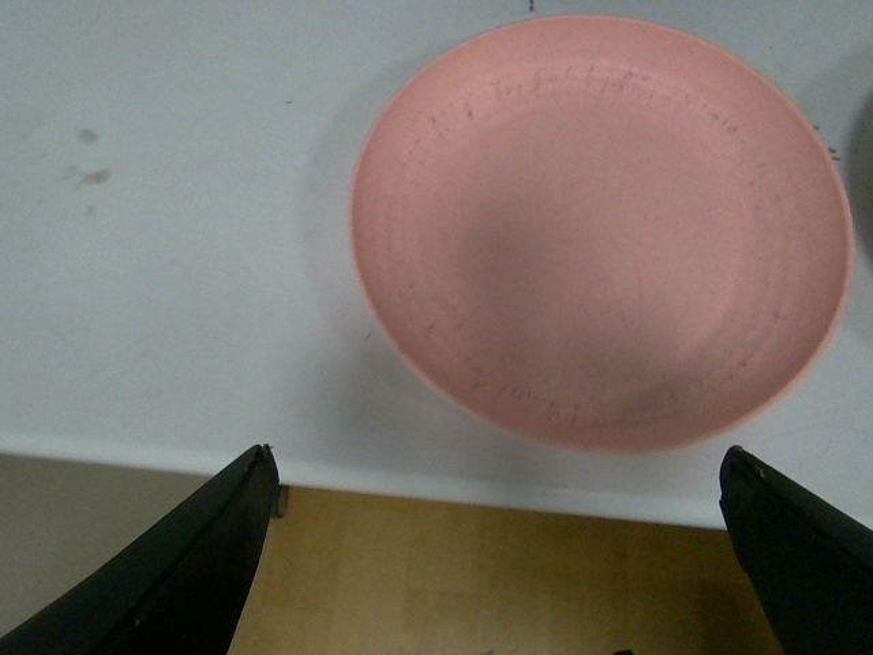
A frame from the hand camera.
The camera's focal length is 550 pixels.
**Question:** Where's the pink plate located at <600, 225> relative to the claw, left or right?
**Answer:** right

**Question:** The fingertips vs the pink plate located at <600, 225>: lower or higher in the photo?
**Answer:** lower

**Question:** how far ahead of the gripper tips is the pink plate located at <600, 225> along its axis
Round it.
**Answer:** ~19 cm

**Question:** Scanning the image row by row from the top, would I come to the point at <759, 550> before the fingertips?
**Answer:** no

